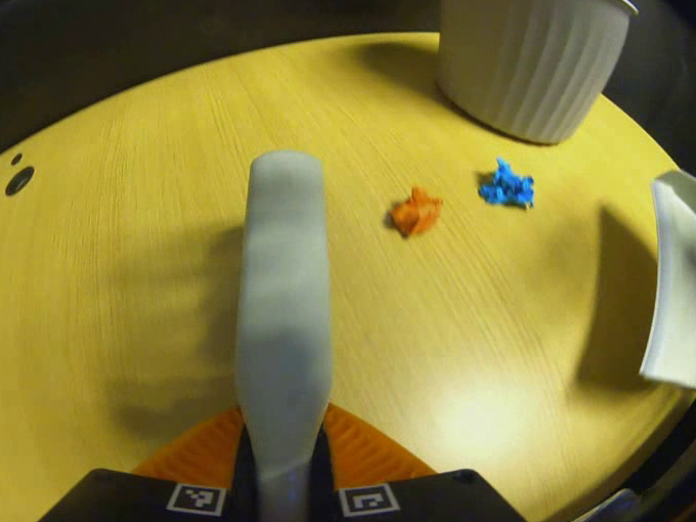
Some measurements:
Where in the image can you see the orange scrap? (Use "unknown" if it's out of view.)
(415, 212)
